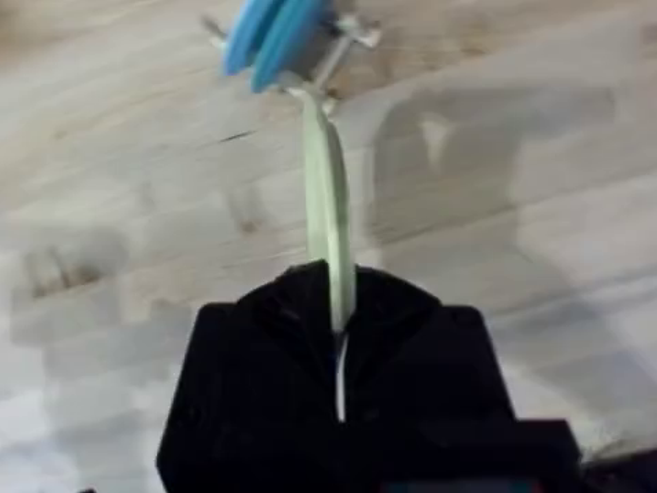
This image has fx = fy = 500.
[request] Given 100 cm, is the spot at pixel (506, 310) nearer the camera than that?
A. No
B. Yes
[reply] B.
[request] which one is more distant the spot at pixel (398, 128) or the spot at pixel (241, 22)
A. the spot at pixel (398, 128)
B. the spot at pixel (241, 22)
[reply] A.
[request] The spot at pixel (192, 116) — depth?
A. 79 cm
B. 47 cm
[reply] B.
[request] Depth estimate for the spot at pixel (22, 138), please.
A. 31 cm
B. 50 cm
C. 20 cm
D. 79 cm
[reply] B.
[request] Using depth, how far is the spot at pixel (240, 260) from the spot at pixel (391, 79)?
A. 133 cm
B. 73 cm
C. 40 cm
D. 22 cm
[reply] D.
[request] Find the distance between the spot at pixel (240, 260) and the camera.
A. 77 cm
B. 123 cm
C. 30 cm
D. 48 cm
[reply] D.
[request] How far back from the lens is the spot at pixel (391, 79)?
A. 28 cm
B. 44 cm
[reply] B.
